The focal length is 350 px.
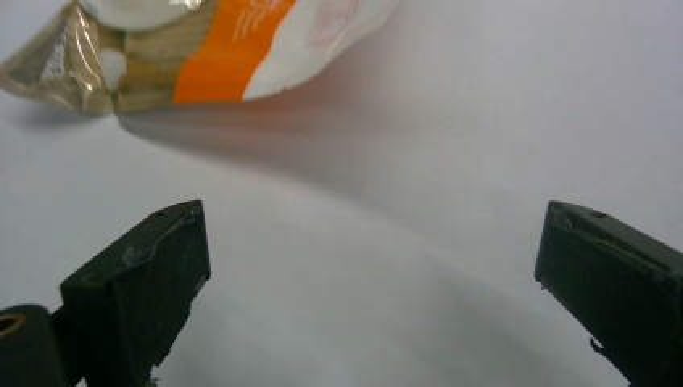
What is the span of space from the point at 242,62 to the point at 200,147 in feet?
0.16

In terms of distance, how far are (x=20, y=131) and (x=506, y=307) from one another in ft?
0.80

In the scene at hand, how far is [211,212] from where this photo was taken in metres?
0.15

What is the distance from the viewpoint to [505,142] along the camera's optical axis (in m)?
0.15

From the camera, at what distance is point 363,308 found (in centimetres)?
12.5

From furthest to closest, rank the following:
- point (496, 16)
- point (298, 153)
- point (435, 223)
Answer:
point (496, 16), point (298, 153), point (435, 223)

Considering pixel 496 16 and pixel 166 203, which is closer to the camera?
pixel 166 203

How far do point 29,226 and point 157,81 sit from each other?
0.09 metres

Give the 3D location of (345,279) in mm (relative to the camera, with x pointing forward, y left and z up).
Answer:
(130, -2, -32)

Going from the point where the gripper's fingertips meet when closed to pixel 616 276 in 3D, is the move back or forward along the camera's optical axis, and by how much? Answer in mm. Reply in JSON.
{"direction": "back", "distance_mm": 45}

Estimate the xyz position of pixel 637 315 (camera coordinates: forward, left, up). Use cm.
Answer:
(6.4, -5.5, -2.3)

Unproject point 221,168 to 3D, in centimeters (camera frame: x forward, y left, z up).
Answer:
(15.8, 5.4, 1.1)

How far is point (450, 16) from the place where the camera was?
7.65 inches

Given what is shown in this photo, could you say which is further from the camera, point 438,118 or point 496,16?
point 496,16

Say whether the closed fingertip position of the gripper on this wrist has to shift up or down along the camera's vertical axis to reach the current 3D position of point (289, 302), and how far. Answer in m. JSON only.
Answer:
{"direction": "down", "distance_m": 0.033}

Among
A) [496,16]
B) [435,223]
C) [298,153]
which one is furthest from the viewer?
[496,16]

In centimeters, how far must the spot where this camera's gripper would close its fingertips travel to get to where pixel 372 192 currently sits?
3.4

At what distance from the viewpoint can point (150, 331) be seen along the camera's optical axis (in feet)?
0.22

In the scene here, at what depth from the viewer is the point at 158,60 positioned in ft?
0.51

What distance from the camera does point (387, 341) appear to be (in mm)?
119

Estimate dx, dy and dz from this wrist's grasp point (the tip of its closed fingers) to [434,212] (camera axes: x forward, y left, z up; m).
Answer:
(0.027, -0.028, -0.001)

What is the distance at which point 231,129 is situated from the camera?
168 mm

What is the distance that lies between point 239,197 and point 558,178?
0.13m

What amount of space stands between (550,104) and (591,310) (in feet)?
0.38

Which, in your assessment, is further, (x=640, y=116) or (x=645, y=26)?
(x=645, y=26)

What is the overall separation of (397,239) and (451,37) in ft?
0.39

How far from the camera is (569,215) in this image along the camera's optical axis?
0.08m
